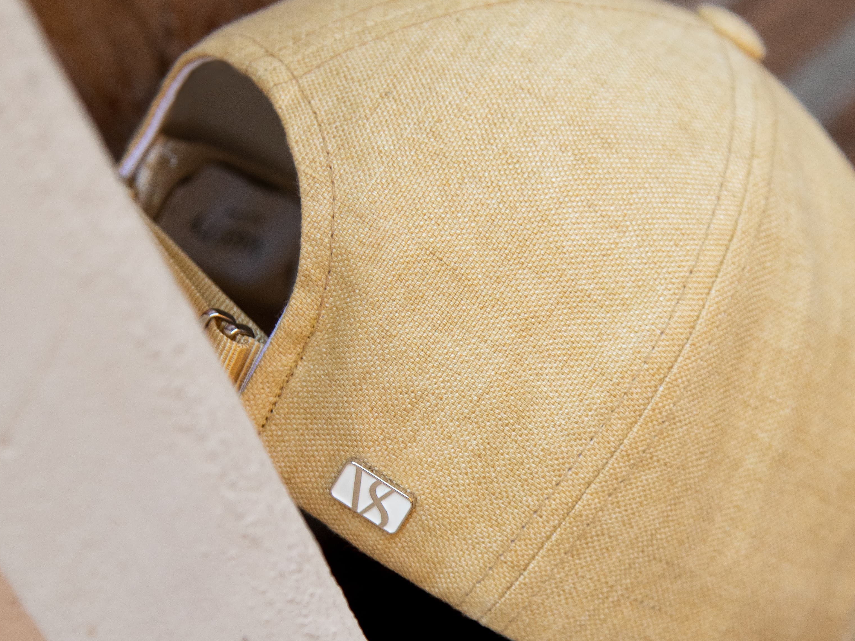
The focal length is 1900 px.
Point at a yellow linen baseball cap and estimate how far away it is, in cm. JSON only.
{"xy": [572, 344], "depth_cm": 39.5}
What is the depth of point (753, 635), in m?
0.428
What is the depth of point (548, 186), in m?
0.399
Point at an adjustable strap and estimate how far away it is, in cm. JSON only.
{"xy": [217, 313], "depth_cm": 40.2}
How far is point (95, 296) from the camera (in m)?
0.314
